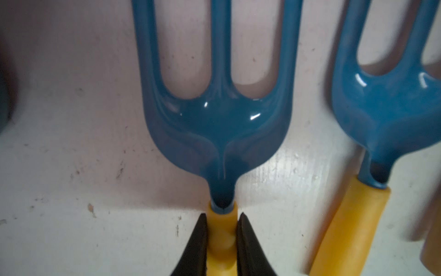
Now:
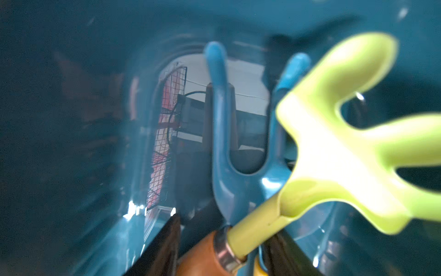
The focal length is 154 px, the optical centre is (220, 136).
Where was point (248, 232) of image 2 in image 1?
moved
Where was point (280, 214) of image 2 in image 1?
moved
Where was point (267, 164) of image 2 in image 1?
moved
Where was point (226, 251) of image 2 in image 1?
moved
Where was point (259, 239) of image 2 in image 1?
moved
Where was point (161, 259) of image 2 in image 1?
on the gripper
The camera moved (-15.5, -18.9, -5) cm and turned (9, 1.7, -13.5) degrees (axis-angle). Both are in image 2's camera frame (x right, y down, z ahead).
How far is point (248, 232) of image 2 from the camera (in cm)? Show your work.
Same point in image 1: it moved, so can't triangulate
Depth: about 6.6 cm
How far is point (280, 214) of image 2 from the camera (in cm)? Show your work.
Same point in image 1: it moved, so can't triangulate
Depth: about 6.3 cm
